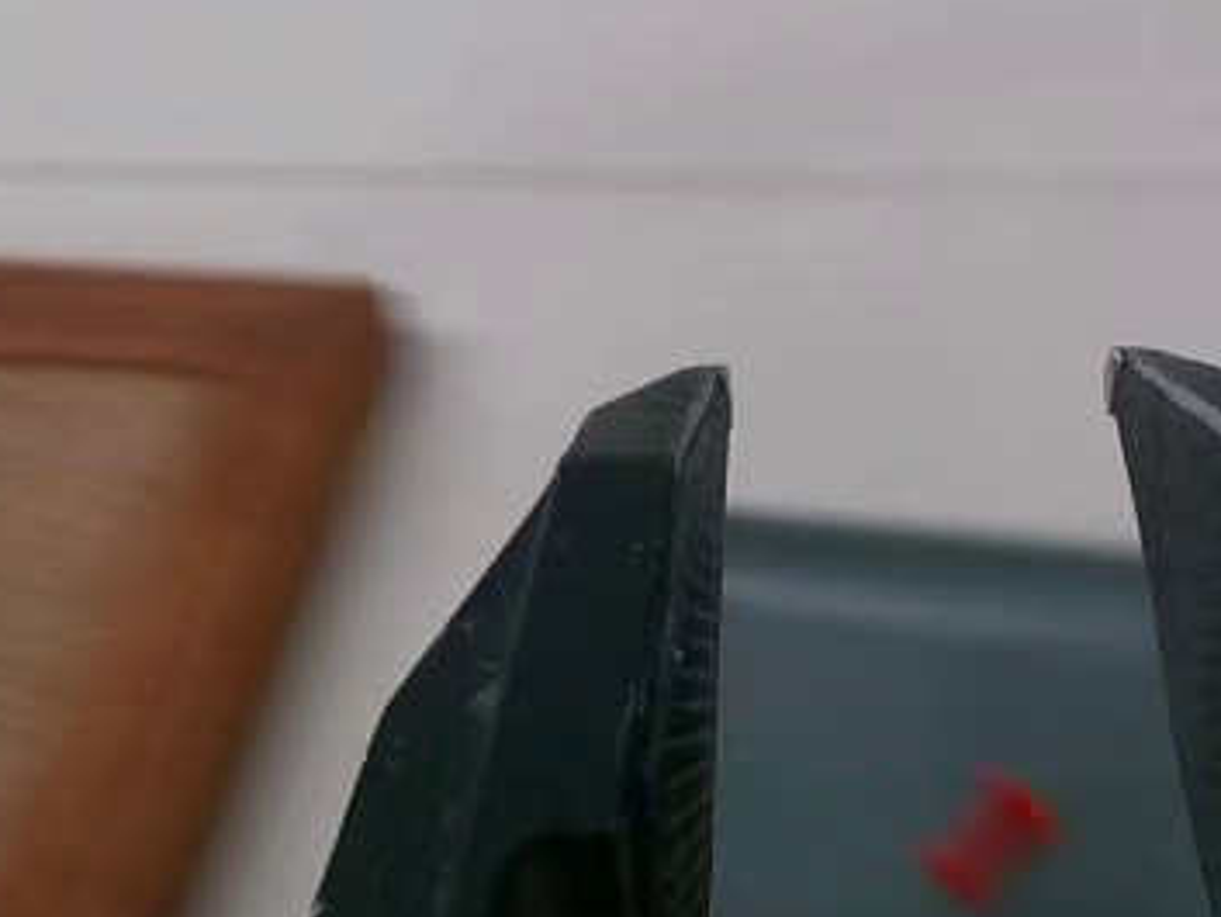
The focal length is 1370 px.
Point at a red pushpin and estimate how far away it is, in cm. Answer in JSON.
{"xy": [994, 835], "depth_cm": 14.8}
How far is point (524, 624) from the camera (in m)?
0.07
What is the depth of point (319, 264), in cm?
21.8
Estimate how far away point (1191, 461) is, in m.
0.08
